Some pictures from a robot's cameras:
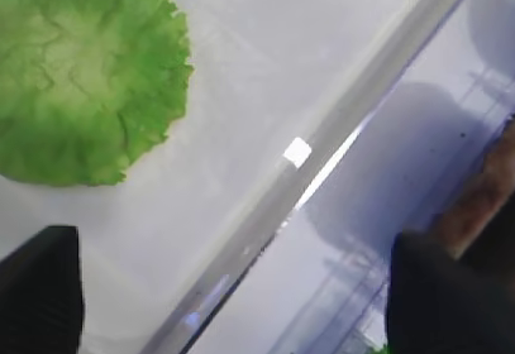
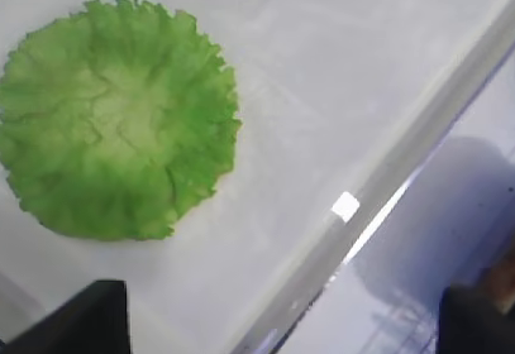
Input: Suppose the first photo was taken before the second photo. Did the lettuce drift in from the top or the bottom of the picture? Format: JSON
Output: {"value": "the top"}
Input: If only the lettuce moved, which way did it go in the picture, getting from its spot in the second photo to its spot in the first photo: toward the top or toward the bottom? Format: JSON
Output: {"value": "toward the top"}
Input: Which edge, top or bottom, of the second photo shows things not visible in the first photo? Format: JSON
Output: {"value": "top"}
